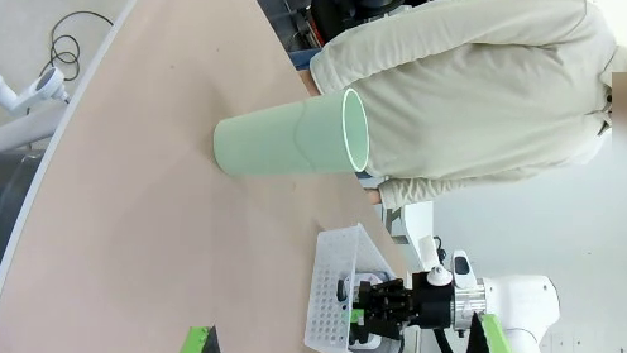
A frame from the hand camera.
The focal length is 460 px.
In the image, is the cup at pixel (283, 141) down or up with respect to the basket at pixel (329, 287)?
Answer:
Up.
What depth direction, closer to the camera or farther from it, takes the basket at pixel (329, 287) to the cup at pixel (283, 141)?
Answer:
Closer.
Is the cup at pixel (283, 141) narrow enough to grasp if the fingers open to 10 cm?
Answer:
Yes.
